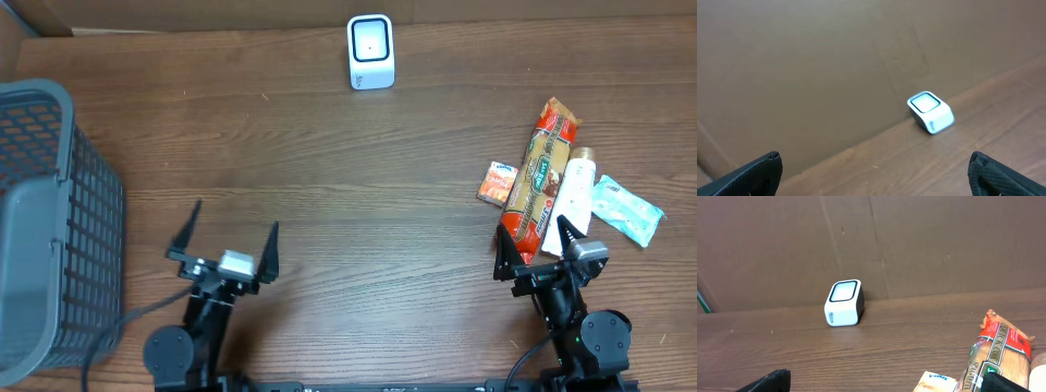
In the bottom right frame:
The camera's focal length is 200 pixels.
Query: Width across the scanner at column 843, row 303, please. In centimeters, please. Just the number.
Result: 11
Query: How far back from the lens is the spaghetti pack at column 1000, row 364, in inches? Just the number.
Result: 11
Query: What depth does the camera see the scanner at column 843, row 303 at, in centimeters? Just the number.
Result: 52
